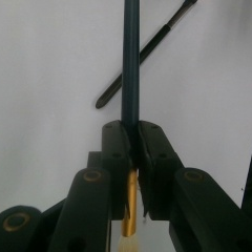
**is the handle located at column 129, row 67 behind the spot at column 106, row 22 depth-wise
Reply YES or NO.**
NO

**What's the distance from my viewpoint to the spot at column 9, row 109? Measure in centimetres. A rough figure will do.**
about 16 centimetres

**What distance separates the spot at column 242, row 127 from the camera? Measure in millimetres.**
about 225 millimetres

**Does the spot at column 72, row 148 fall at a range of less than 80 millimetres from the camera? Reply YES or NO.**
NO

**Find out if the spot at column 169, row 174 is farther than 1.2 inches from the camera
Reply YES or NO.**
YES

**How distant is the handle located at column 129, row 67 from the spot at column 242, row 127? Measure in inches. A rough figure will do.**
about 7 inches

